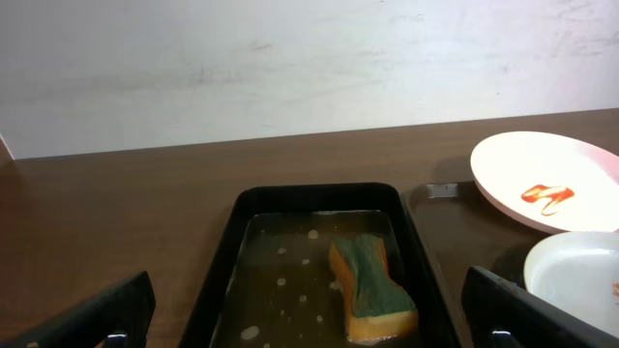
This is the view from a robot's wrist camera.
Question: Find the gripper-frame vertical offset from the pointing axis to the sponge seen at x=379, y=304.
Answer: 128mm down.

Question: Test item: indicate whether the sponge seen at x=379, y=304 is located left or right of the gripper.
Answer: Right.

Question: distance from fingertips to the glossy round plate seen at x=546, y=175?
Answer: 441mm.

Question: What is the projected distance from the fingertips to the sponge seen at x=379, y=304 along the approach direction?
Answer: 106mm.

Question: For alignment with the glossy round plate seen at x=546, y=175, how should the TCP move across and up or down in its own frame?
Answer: 309mm right, 108mm down.

